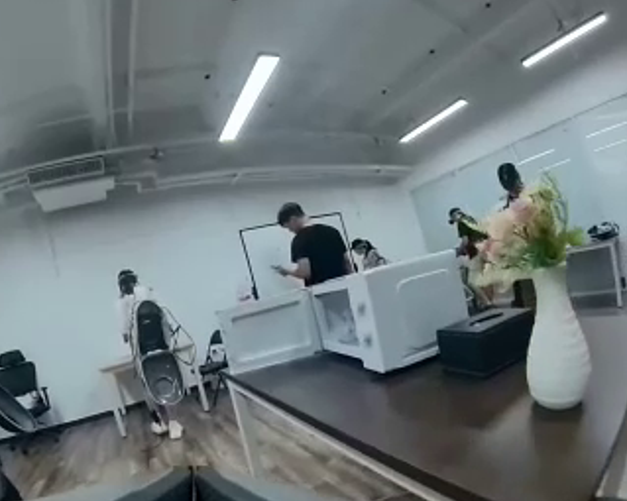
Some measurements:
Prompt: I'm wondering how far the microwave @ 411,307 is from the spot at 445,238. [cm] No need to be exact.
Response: 566

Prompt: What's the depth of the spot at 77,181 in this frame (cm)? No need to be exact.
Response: 280

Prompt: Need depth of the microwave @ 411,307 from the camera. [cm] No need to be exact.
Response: 77

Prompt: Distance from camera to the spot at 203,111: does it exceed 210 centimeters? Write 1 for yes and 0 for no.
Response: 1

